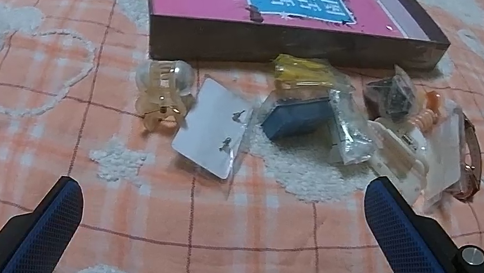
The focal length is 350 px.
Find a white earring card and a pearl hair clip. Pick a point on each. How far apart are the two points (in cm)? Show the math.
White earring card: pixel (216, 134), depth ≈ 21.8 cm
Pearl hair clip: pixel (163, 89), depth ≈ 21.0 cm
Gap across the image ≈ 4.3 cm
Depth gap = 21.8 - 21.0 = 0.8 cm
Distance = √(gap across the image² + depth gap²) = √(4.3² + 0.8²) = 4.4 cm
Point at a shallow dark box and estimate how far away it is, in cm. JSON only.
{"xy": [275, 48], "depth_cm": 27.1}
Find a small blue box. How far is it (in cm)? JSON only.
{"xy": [297, 118], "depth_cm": 22.2}
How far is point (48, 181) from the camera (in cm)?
18.3
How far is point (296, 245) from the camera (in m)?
0.189
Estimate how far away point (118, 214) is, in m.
0.182
